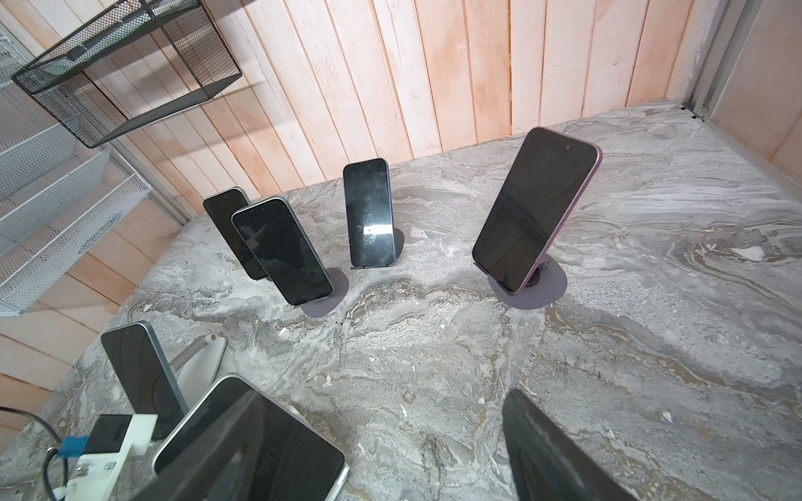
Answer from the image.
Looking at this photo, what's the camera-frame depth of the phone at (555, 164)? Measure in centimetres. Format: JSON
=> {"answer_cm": 25.3}
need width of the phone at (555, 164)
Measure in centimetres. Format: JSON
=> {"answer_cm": 6.9}
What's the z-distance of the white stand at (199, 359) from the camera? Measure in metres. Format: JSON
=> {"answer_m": 0.432}
